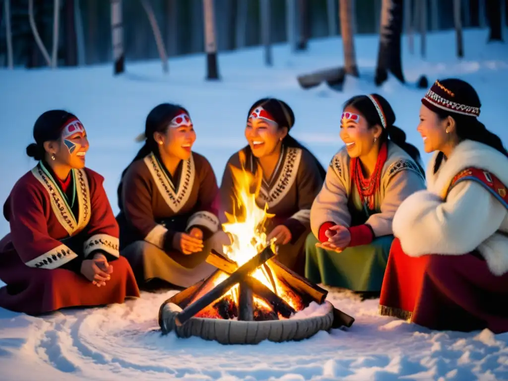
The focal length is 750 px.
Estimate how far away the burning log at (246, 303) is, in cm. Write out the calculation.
Opposite edges: (245, 282), (245, 320)
Actual size ≈ 19.7 cm
Size in the image = 320 - 282 = 38 px
Distance = focal length · actual size / size in the image = 750 · 19.7 / 38 = 388.8 cm
